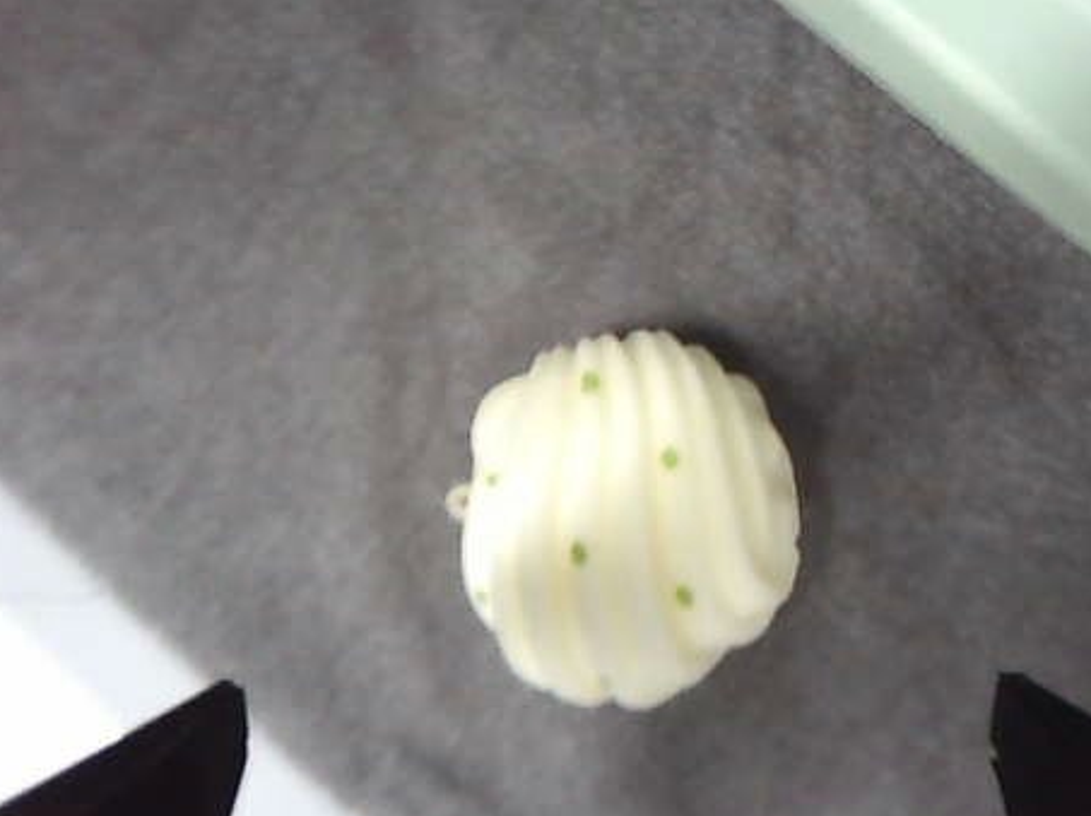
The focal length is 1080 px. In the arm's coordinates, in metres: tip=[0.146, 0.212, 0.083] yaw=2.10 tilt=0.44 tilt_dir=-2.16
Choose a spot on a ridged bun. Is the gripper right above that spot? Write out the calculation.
Ridged bun: pixel (629, 516)
Spot straight below the gripper: (673, 662)
Offset right in the image ≈ -0.007 m
Offset up in the image ≈ 0.022 m
Image right, in the arm's axes = (cos(yaw), sin(yaw)) = (cos(2.10), sin(2.10)) = (-0.505, 0.863)
Image up, in the arm's axes = (-sin(yaw), cos(yaw)) = (-0.863, -0.505)
Move = offset right · image right + offset up · image up = -0.007 · (-0.505, 0.863) + 0.022 · (-0.863, -0.505) = (-0.015, -0.017) m
Target = tip + move = (0.146, 0.212) + (-0.015, -0.017) = (0.131, 0.195) m
Length of the move = √((-0.015)² + (-0.017)²) = 0.023 m
Lined up (within 0.02 m)? 0.023 ≥ 0.02, so no
